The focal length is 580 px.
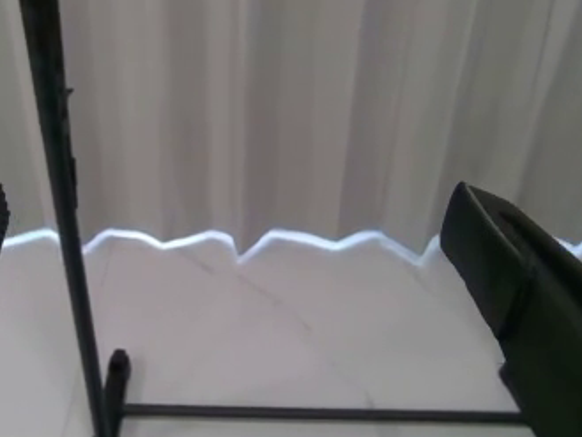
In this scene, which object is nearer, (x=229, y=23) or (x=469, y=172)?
(x=229, y=23)

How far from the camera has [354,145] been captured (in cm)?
135.6

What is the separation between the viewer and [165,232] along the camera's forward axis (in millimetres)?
1404

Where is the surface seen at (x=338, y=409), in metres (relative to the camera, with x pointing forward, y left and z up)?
(1.032, -0.078, -0.335)

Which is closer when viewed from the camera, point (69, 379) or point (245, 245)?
point (69, 379)

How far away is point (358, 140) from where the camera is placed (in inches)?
53.33

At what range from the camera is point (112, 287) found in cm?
125.9

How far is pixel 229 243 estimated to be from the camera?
1.437 m

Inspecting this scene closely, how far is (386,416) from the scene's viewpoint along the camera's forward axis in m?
1.038

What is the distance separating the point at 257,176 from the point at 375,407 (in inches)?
22.59

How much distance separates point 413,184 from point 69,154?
956 millimetres

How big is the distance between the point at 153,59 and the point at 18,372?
698 mm

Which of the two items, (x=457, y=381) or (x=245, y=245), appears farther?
(x=245, y=245)

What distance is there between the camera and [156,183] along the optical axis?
4.392ft

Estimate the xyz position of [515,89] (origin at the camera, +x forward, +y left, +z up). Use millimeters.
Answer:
(1321, -462, 272)

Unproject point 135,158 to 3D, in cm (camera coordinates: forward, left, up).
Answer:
(131.7, 36.8, 14.0)

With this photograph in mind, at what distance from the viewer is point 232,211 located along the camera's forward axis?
1382mm

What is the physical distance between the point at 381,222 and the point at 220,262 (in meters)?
0.419

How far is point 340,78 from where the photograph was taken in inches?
50.06

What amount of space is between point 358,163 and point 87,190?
2.089ft

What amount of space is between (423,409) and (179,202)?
693mm
